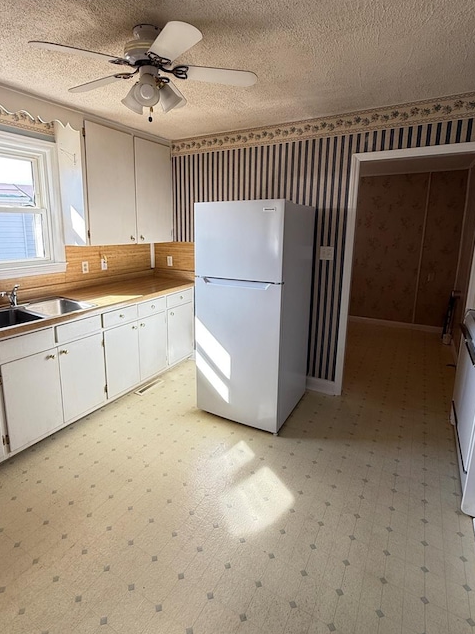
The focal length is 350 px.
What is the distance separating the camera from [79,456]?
233cm

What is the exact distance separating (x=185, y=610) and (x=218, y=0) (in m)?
2.50

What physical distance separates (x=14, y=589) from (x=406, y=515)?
6.44ft

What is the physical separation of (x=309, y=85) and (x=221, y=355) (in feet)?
6.47

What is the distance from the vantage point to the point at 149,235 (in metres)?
3.45

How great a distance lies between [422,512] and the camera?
6.85 ft

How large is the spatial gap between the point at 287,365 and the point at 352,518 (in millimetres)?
1043

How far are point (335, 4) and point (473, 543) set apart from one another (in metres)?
2.58

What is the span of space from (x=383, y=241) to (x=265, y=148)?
293 centimetres

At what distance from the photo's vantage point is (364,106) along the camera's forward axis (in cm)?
264

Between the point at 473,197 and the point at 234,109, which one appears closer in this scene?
the point at 234,109

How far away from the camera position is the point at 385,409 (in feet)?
10.3

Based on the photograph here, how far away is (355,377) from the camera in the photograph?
370 cm

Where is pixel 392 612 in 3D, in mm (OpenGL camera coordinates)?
(622, -1200, -1574)

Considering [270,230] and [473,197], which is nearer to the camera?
[270,230]

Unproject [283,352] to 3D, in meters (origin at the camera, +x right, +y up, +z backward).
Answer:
(0.32, -0.25, -2.61)

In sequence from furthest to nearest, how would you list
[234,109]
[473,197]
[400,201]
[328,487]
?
1. [400,201]
2. [473,197]
3. [234,109]
4. [328,487]

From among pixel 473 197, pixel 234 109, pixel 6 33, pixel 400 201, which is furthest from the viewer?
pixel 400 201

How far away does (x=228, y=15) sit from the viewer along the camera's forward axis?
1.42 m

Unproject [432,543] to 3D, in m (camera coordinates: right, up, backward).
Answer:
(0.95, -1.11, -1.91)

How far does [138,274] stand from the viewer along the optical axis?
151 inches

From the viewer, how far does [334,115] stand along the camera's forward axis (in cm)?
280
